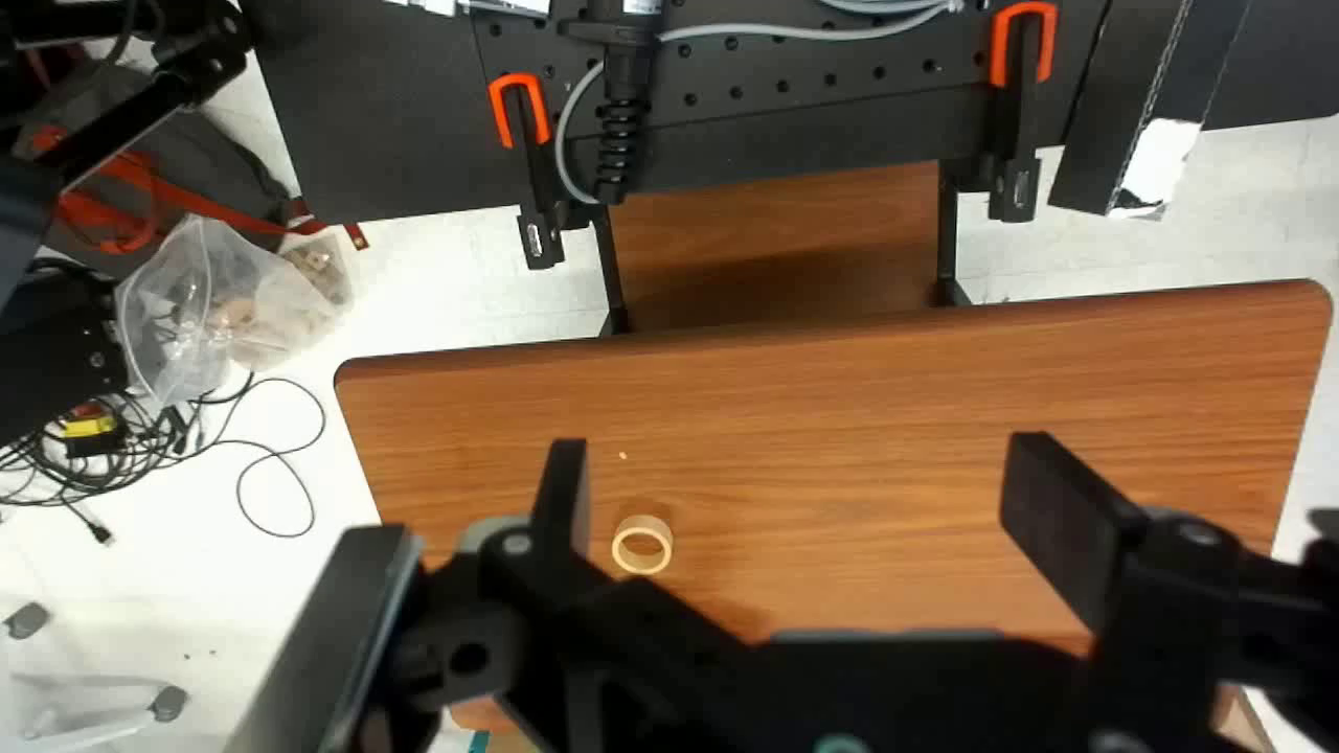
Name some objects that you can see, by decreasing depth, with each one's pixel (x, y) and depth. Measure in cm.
black cable: [161, 442]; 147.2 cm
gray backpack: [111, 223]; 105.6 cm
clear plastic bag: [209, 297]; 101.6 cm
orange clamp: [998, 73]; 40.7 cm

